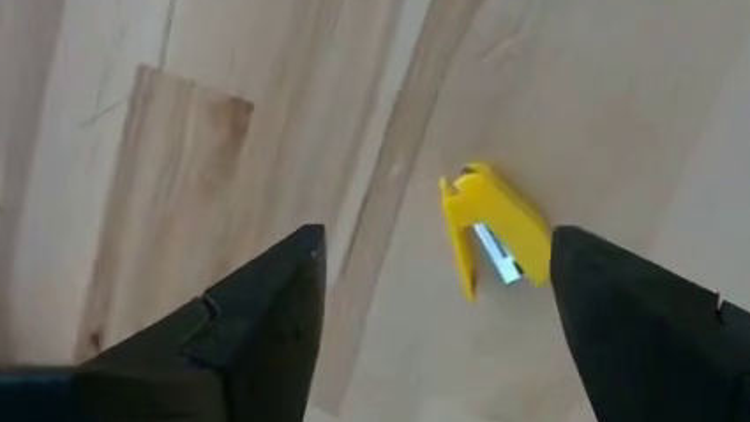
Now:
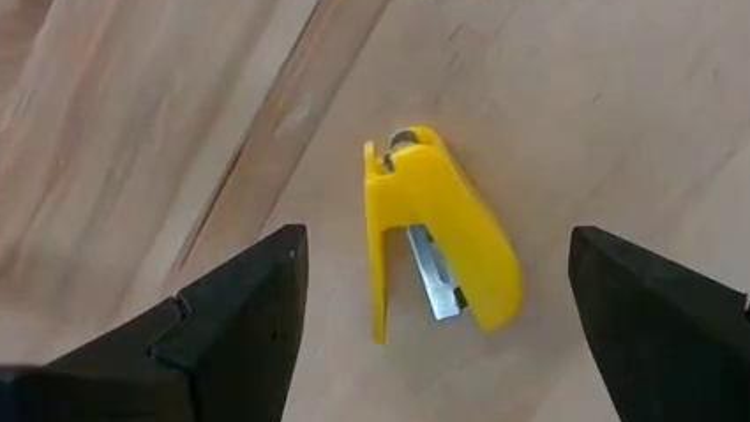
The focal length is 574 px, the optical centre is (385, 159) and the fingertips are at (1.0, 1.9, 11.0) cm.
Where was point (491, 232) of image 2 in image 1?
[529, 223]
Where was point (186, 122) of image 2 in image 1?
[332, 185]
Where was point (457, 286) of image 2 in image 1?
[515, 260]
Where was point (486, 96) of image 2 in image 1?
[515, 133]
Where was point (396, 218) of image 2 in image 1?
[466, 221]
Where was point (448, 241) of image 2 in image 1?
[502, 232]
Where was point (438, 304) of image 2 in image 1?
[504, 273]
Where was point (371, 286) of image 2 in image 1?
[458, 265]
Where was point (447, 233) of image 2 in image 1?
[500, 227]
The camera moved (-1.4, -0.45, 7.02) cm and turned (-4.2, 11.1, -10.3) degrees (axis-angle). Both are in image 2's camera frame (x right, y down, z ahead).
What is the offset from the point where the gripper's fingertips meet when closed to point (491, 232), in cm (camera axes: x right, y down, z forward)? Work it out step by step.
In image 1: (529, 223)
Lens distortion: small
Corrected for the turn = (529, 223) rotated by (4.2, -11.1, 10.3) degrees = (405, 194)
Parallax in x = 405 - 491 = -86 px
Pixels from centre = 405 - 385 = 20 px
Depth = (focal length * move right - pixels from centre * move ahead) / parallax = (574 * (-1.4) - 20 * 7.02) / (-86) = (-803.6 - 140.4) / (-86) = -944 / (-86) = 11.0 cm
Right of the camera = (x - centre x) * depth / focal length = (491 - 385) * 11.0 / 574 = 2.0 cm
Down from the camera = (y - centre y) * depth / focal length = (232 - 159) * 11.0 / 574 = 1.4 cm
Offset = (right, down, depth) - fingertips = (2.0, 1.4, 11.0) - (1.0, 1.9, 11.0) = (1.0, -0.5, 0.0) cm
Is that point where the fingertips would close? yes
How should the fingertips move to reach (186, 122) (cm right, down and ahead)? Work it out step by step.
In image 1: (332, 185)
Lens distortion: small
Corrected for the turn = (332, 185) rotated by (4.2, -11.1, 10.3) degrees = (217, 123)
Parallax in x = 217 - 186 = 31 px
Pixels from centre = 217 - 385 = -168 px
Depth = (focal length * move right - pixels from centre * move ahead) / parallax = (574 * (-1.4) - (-168) * 7.02) / 31 = (-803.6 - (-1179.36)) / 31 = 375.76 / 31 = 12.1 cm
Right of the camera = (x - centre x) * depth / focal length = (186 - 385) * 12.1 / 574 = -4.2 cm
Down from the camera = (y - centre y) * depth / focal length = (122 - 159) * 12.1 / 574 = -0.8 cm
Offset = (right, down, depth) - fingertips = (-4.2, -0.8, 12.1) - (1.0, 1.9, 11.0) = (-5.2, -2.7, 1.1) cm
Is that point where the fingertips would close? no
